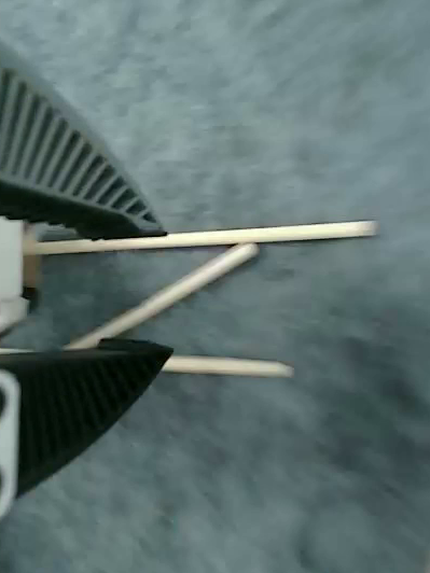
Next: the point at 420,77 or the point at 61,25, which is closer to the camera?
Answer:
The point at 420,77
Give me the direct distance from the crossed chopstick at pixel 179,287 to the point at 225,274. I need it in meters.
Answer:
0.021 m
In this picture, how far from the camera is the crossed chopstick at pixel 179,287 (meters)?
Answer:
0.211 m
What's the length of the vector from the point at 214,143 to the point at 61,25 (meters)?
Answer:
0.096 m
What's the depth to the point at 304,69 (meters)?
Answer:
0.200 m
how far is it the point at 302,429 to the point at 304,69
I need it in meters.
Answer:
0.148 m
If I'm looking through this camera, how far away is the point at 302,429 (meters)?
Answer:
0.204 m
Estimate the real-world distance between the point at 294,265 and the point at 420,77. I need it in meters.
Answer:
0.087 m
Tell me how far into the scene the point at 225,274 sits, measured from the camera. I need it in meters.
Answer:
0.209 m
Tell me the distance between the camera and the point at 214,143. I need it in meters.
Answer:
0.209 m
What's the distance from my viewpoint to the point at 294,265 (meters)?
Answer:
0.202 m
